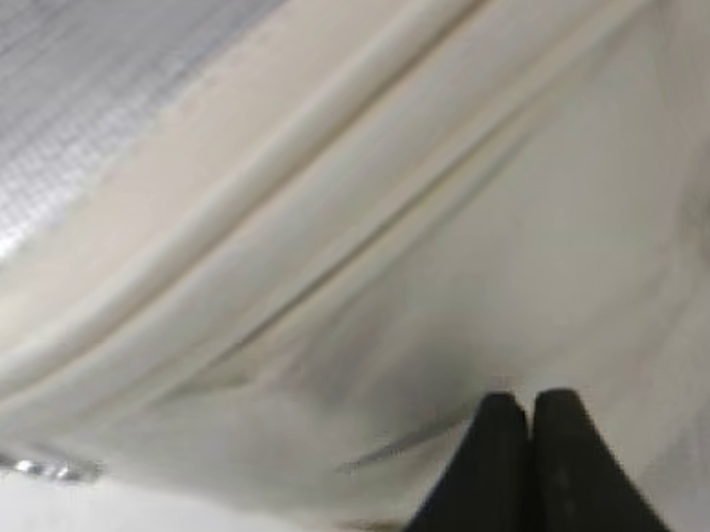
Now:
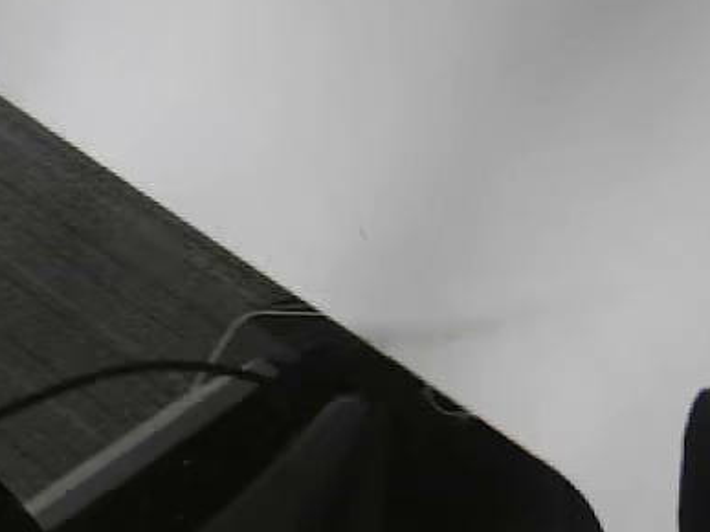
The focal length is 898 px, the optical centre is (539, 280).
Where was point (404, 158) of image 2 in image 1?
out of view
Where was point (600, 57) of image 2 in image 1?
out of view
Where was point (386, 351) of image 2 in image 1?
out of view
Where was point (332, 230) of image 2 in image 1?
out of view
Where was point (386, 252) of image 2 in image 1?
out of view
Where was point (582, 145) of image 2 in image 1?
out of view
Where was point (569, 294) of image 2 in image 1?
out of view
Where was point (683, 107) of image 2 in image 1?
out of view
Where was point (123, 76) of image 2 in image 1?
out of view
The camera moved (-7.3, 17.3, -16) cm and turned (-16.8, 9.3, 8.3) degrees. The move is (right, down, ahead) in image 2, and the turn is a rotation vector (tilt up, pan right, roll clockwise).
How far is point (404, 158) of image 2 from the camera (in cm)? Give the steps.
Match in image 1: out of view, so can't triangulate
Estimated depth ≈ 33.4 cm
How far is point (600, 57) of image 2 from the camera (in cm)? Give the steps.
Match in image 1: out of view, so can't triangulate
Estimated depth ≈ 32.1 cm
